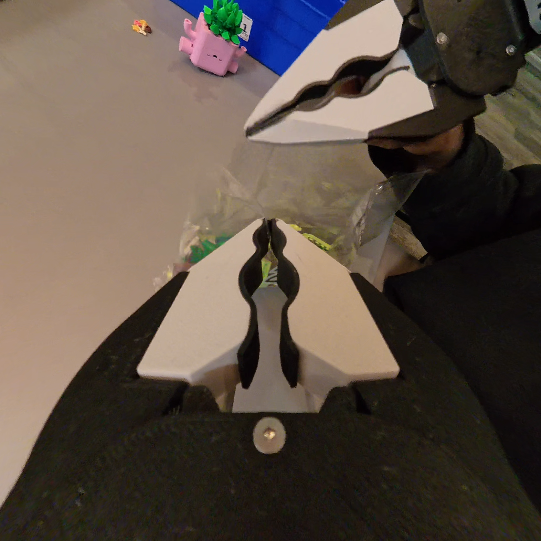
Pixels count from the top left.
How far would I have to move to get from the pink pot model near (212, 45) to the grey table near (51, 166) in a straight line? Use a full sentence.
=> The distance separating the pink pot model near (212, 45) and the grey table near (51, 166) is roughly 23 cm.
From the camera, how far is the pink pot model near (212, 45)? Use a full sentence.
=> From where the picture was taken, the pink pot model near (212, 45) is about 31 cm away.
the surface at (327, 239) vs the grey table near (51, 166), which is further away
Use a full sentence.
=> Of the surface at (327, 239) and the grey table near (51, 166), the camera is farther from the surface at (327, 239).
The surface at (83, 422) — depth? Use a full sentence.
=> The camera is separated from the surface at (83, 422) by 6 cm.
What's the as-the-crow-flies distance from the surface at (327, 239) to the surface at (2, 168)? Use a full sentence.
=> A string stretched from the surface at (327, 239) to the surface at (2, 168) would measure 32 cm.
